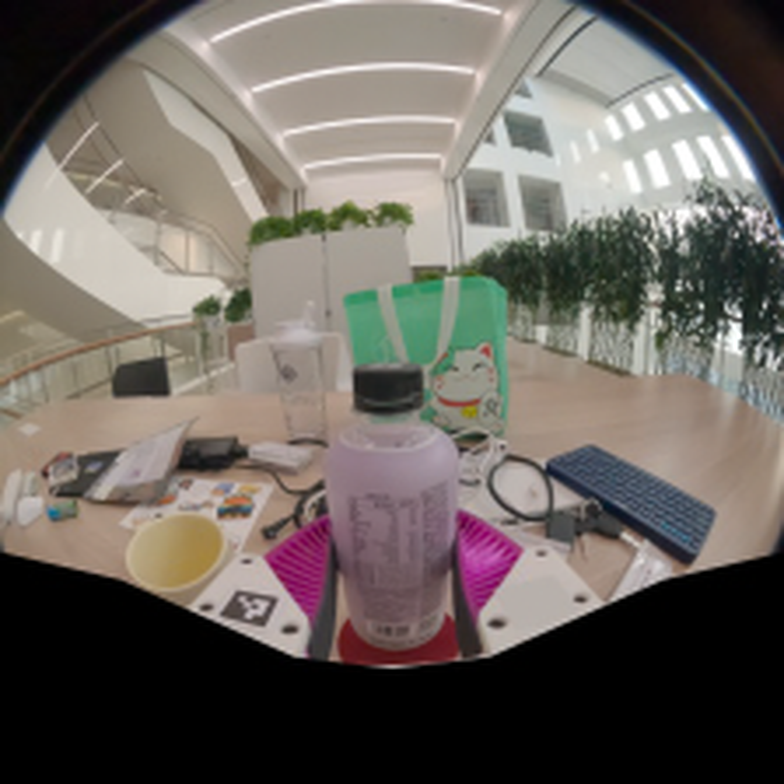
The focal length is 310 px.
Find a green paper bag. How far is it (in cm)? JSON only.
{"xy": [435, 351], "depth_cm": 44.3}
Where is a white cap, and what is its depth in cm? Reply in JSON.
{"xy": [299, 334], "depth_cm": 47.2}
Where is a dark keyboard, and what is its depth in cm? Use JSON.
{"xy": [631, 498], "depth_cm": 25.8}
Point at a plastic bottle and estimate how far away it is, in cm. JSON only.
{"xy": [393, 519], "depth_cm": 9.5}
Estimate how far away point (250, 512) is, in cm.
31.8
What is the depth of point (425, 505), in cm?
9.6
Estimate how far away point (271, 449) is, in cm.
45.0
